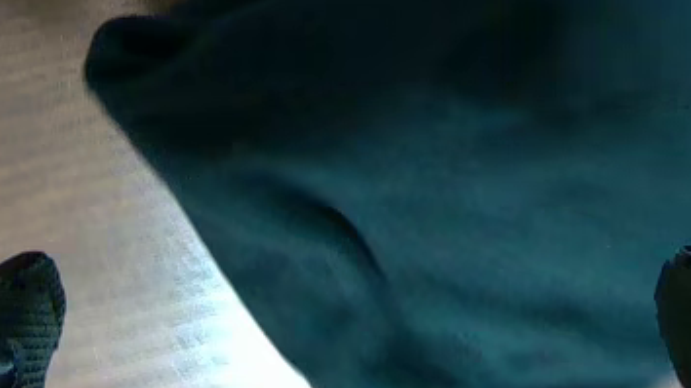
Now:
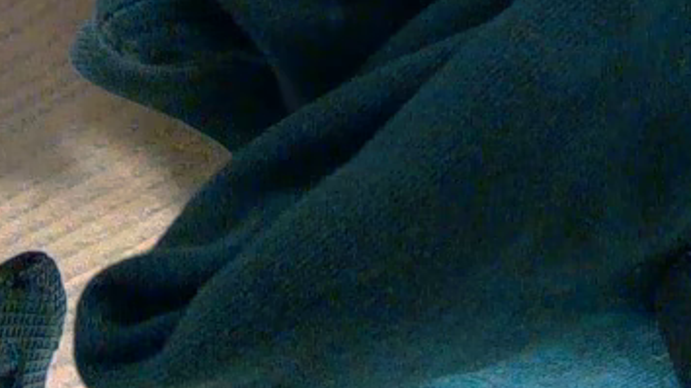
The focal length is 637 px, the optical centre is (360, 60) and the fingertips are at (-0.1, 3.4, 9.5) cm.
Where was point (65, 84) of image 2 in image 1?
out of view
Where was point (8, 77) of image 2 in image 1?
out of view
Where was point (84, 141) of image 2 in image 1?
out of view
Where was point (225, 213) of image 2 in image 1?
[206, 6]
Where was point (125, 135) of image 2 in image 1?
out of view
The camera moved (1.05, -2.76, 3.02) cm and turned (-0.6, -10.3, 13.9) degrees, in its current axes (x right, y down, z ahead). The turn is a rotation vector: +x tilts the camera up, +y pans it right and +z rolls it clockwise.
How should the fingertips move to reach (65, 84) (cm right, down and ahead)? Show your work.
Same point in image 1: out of view, so can't triangulate
Depth by eye: about 11.4 cm
Right of the camera = (x - centre x) * depth / focal length = (65 - 360) * 11.4 / 637 = -5.3 cm
Down from the camera = (y - centre y) * depth / focal length = (84 - 60) * 11.4 / 637 = 0.4 cm
Offset = (right, down, depth) - fingertips = (-5.3, 0.4, 11.4) - (-0.1, 3.4, 9.5) = (-5.2, -3.0, 1.9) cm
Between the fingers? no
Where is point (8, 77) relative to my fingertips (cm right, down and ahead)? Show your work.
Same point in image 1: out of view, so can't triangulate
Depth by eye: about 11.3 cm
Right of the camera = (x - centre x) * depth / focal length = (8 - 360) * 11.3 / 637 = -6.2 cm
Down from the camera = (y - centre y) * depth / focal length = (77 - 60) * 11.3 / 637 = 0.3 cm
Offset = (right, down, depth) - fingertips = (-6.2, 0.3, 11.3) - (-0.1, 3.4, 9.5) = (-6.1, -3.1, 1.8) cm
Between the fingers? no
